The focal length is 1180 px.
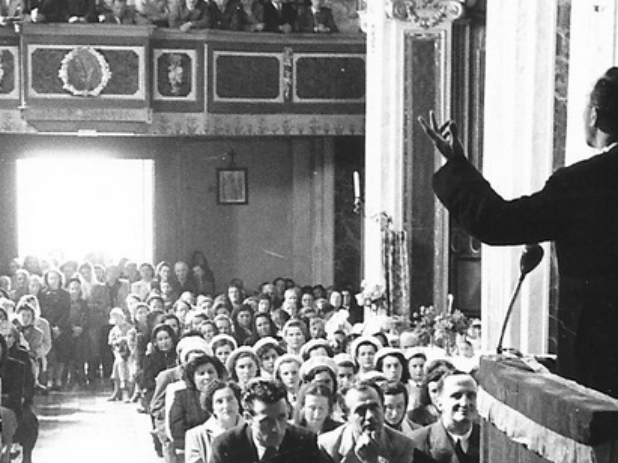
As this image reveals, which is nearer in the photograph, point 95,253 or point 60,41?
point 60,41

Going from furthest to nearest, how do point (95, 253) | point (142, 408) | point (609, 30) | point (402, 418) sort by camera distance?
point (95, 253) → point (142, 408) → point (402, 418) → point (609, 30)

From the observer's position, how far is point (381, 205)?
488 inches

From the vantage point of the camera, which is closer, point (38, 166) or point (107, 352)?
point (107, 352)

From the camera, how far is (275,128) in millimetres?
15025

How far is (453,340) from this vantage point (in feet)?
34.0

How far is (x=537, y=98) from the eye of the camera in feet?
25.5

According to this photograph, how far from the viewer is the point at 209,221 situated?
18.2m

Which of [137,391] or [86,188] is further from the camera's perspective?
[86,188]

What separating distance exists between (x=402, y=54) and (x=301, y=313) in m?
2.96

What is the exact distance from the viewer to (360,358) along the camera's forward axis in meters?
8.55

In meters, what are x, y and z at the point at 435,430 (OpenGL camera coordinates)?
(0.56, -0.89, -5.36)

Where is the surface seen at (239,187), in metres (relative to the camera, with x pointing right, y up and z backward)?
(-1.07, 0.69, -18.25)

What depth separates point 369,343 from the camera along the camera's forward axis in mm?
8761

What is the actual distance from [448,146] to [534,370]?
0.56 m

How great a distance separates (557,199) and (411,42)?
31.1ft

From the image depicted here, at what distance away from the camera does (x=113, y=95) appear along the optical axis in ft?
47.1

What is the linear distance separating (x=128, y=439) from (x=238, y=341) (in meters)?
1.79

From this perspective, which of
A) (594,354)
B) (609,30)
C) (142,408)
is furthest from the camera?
(142,408)

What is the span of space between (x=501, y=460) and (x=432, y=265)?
31.2 feet

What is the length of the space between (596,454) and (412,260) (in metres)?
10.00

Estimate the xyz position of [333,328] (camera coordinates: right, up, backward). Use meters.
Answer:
(0.22, -0.92, -11.33)

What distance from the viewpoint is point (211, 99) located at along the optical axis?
1480cm
